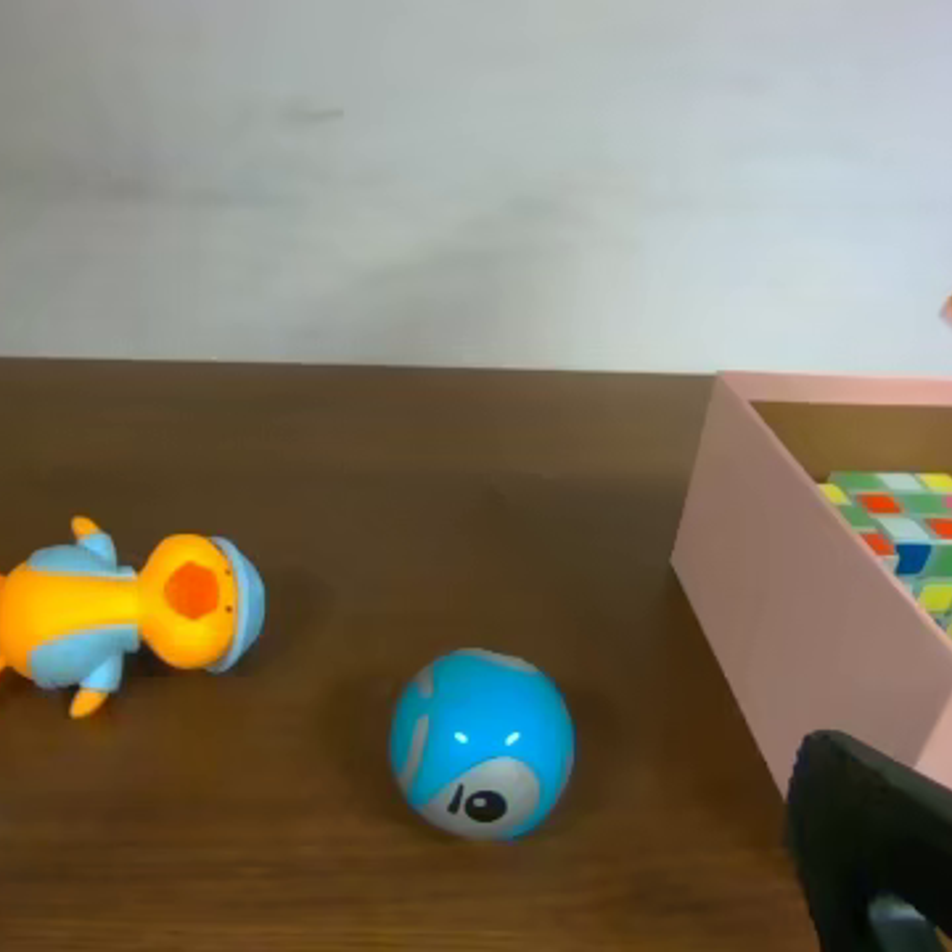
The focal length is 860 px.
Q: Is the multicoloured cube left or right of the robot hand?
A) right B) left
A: A)
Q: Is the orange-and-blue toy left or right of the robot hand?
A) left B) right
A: A)
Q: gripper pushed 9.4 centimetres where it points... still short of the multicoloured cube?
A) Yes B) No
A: A)
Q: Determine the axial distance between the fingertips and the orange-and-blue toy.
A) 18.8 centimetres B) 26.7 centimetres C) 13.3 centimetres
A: A)
